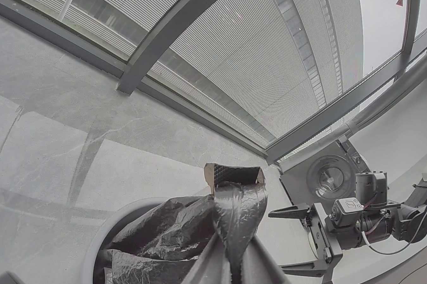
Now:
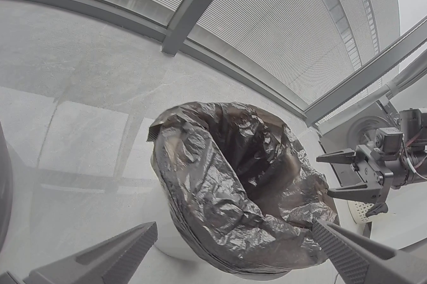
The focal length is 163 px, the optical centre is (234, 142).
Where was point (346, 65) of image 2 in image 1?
[308, 106]
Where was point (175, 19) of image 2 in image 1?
[137, 53]
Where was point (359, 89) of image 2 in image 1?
[319, 128]
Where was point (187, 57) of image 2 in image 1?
[144, 96]
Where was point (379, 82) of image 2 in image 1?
[341, 121]
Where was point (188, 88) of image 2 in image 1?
[139, 133]
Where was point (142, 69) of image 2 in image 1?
[91, 111]
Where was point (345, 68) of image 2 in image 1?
[307, 108]
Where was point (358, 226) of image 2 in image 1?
hidden
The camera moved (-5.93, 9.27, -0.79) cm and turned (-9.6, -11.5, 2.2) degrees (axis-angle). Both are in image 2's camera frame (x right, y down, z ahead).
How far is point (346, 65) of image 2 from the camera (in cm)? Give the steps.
In image 1: (308, 106)
Lens distortion: too large to triangulate
Depth ~ 113.7 cm
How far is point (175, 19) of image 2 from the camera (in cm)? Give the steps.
In image 1: (137, 53)
Lens distortion: too large to triangulate
Depth ~ 57.2 cm
